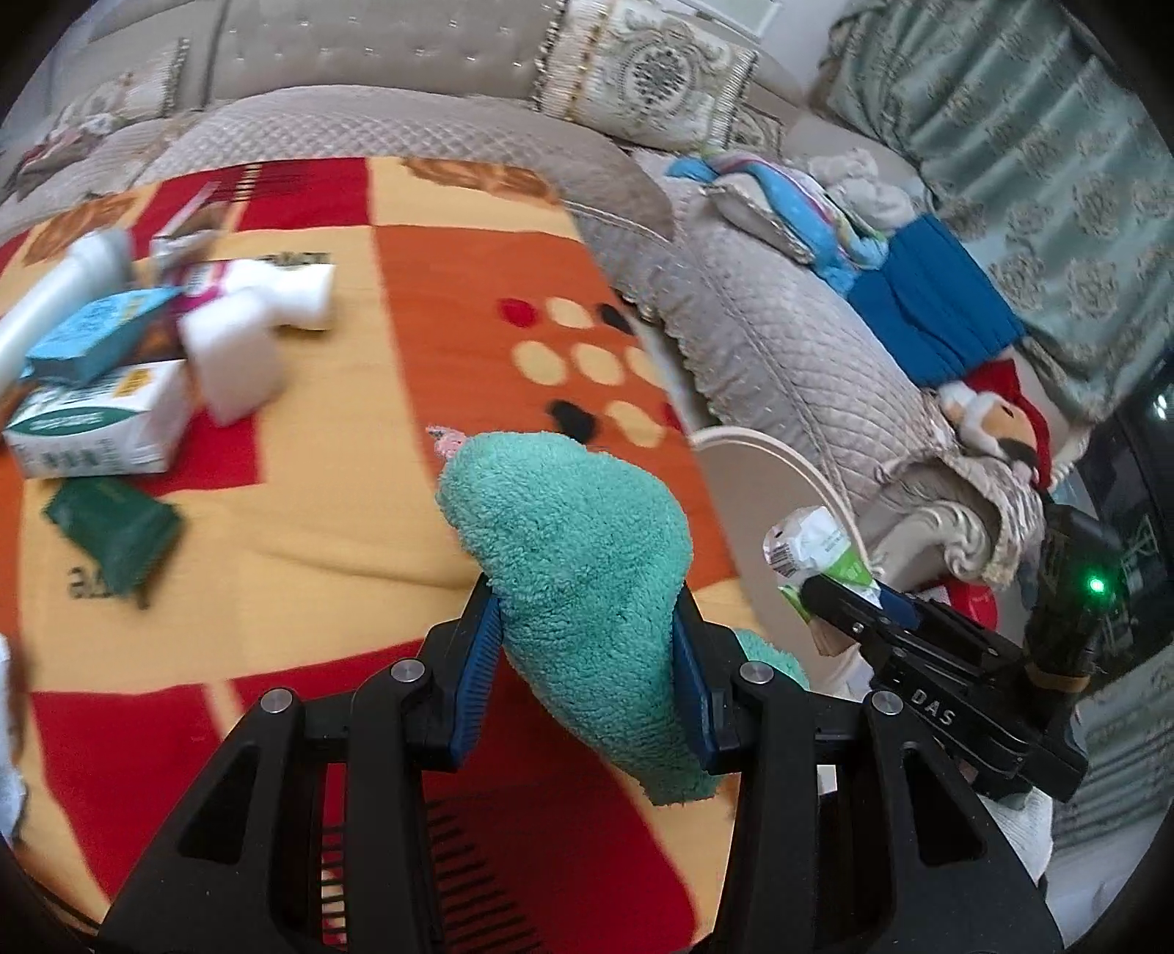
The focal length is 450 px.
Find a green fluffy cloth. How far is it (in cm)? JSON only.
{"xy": [573, 543], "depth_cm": 10.1}
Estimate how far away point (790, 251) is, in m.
0.863
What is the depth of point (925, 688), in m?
0.113
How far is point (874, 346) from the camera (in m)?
0.796
